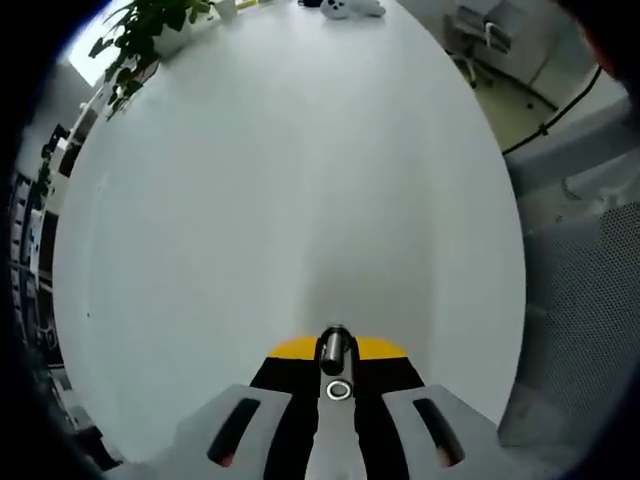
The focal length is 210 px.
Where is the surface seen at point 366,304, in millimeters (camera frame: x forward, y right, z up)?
(141, 23, -41)

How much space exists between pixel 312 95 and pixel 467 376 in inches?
11.84

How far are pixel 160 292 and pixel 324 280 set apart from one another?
0.16m

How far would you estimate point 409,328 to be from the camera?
0.447ft

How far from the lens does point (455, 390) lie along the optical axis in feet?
0.40

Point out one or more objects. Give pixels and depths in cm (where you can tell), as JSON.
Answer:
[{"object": "small bright washer", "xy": [339, 390]}, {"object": "matte white table", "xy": [280, 190], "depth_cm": 16.0}, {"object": "slim metal stud", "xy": [333, 349]}]

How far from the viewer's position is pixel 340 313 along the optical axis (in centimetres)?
14.1

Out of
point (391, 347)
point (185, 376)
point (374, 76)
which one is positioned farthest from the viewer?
point (374, 76)

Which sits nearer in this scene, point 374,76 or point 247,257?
point 247,257

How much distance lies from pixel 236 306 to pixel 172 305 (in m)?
0.07

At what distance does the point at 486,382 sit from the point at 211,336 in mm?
242

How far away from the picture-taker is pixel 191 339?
0.463 ft

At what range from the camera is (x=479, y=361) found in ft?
0.41

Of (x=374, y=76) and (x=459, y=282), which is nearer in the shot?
(x=459, y=282)

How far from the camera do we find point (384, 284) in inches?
5.64

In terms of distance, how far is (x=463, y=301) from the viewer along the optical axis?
0.448 feet

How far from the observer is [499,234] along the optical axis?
0.14 m

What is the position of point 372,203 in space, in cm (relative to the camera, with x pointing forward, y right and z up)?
(15.4, 3.0, 3.0)
